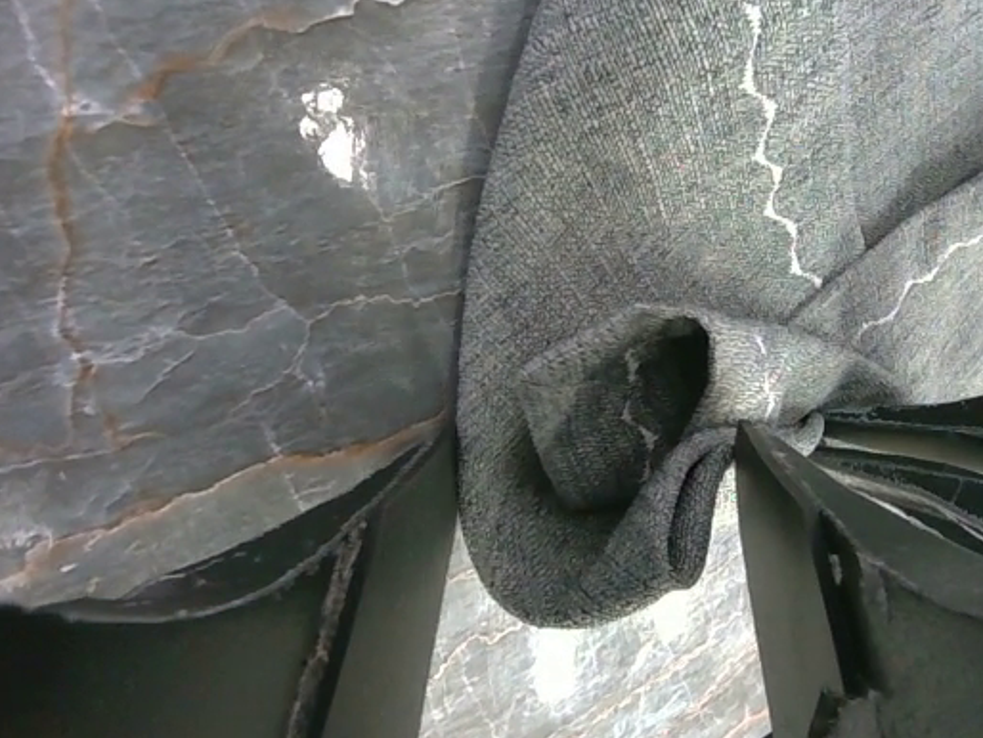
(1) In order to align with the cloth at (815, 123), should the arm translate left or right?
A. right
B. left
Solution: A
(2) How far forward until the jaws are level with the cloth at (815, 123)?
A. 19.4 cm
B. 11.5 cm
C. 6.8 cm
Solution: C
